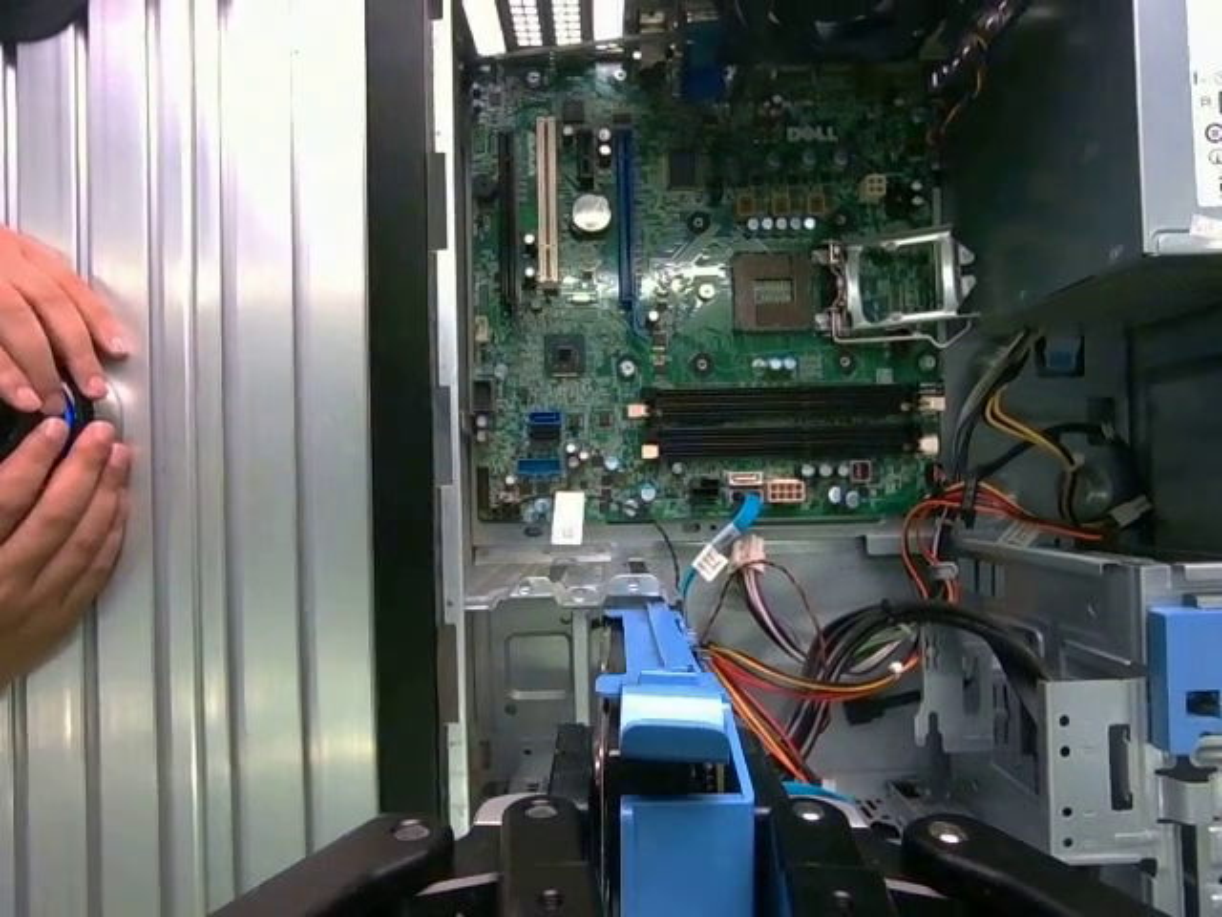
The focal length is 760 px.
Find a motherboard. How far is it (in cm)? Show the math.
Position in the image: (669, 209)
Endpoints: (703, 69), (706, 516)
Span in the image = sqrt((706 - 703)^2 + (516 - 69)^2) = 447 px
True span: about 23.0 cm
Distance from the camera = focal length * true span / span in the image = 760 * 23.0 / 447 = 39.1 cm
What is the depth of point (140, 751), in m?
0.408
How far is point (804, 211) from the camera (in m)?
0.397
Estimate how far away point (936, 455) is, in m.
0.396
